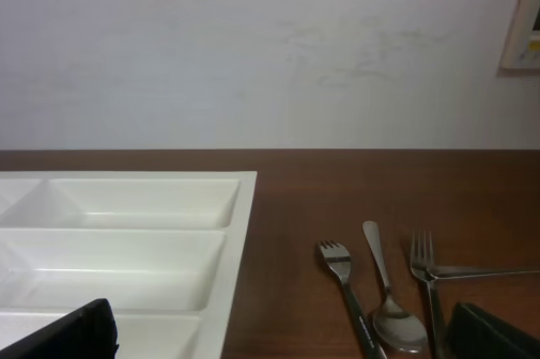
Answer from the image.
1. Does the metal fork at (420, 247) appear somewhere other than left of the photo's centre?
Yes
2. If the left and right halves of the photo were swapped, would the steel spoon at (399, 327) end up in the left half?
Yes
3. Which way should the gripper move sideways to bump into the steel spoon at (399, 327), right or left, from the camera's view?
Right
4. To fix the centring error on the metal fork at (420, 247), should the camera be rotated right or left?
Right
